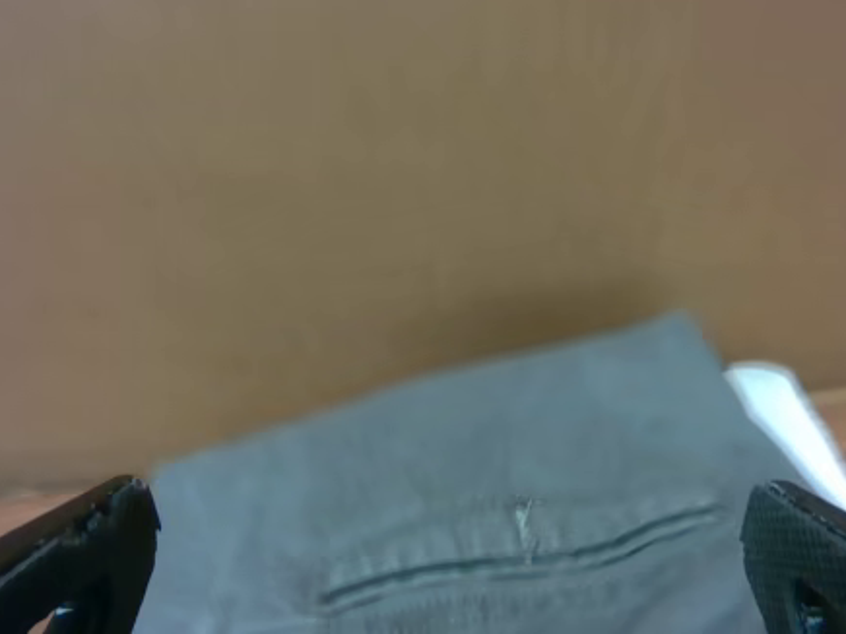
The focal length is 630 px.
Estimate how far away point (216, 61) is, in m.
0.239
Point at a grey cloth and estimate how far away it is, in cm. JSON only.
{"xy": [507, 499], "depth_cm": 24.2}
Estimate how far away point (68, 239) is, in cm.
27.9
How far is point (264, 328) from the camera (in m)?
0.328
